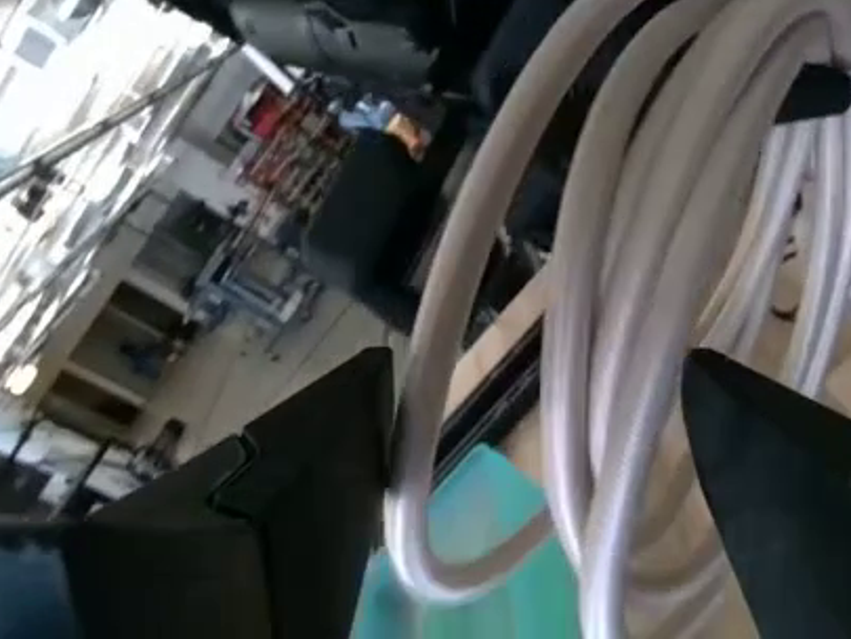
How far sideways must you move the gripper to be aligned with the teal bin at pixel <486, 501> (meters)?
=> 0.017 to the left
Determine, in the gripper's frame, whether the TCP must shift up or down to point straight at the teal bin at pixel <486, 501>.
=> down
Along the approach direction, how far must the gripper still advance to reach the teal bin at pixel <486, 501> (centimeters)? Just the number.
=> 33.6
